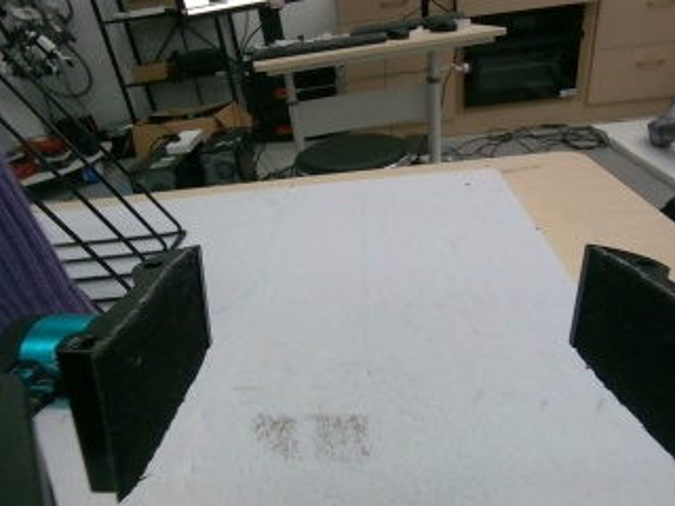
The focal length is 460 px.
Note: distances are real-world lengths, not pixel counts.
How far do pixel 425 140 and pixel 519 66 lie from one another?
67.8cm

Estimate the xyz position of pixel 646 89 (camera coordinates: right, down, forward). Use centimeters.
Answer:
(163.8, -86.6, 238.8)

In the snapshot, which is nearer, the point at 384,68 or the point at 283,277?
the point at 283,277

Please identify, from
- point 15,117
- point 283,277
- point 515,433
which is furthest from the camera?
point 15,117

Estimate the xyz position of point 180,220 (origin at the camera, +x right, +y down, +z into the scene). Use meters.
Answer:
(-0.143, -0.030, 0.418)

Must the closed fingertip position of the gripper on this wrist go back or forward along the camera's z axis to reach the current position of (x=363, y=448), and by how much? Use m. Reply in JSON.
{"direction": "forward", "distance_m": 0.077}

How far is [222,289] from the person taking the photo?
309 millimetres

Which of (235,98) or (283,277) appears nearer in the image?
(283,277)

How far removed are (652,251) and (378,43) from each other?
1.328 m

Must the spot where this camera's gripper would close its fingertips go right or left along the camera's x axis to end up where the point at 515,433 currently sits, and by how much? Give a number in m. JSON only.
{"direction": "right", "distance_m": 0.063}

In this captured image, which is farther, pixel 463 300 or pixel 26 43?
pixel 26 43

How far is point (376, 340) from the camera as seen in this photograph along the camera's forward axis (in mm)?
245

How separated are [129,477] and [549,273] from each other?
0.261 m

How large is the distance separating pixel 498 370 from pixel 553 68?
2666mm

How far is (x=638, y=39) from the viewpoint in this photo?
2270mm

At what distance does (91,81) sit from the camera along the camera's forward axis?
304.3cm

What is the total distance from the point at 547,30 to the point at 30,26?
2.803 meters

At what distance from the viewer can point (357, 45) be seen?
1460 millimetres

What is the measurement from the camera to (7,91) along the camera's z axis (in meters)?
2.548

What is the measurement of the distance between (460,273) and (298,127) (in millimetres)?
1674

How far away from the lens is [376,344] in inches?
9.54

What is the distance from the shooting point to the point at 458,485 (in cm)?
17.0

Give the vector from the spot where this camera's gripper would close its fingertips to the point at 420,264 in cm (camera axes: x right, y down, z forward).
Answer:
(4.5, 0.1, 19.0)

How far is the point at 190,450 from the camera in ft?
0.653

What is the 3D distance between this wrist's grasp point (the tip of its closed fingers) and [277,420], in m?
0.123

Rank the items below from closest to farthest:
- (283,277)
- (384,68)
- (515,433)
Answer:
(515,433)
(283,277)
(384,68)

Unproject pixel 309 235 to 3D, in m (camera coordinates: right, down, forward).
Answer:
(-0.022, -0.014, 0.361)
